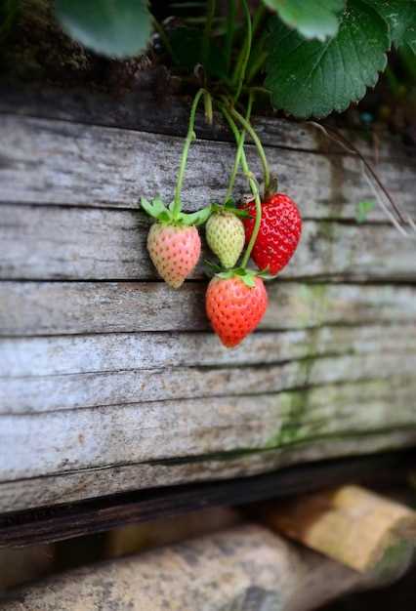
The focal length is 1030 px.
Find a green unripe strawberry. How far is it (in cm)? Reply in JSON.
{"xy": [226, 237], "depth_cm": 45.6}
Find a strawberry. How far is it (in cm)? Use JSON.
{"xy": [174, 240], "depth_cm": 44.0}
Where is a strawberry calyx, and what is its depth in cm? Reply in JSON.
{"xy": [172, 215], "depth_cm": 44.6}
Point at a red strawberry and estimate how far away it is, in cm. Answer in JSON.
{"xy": [274, 232], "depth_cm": 47.2}
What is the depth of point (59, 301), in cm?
44.3
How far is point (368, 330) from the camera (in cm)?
56.8
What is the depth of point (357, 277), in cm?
55.4
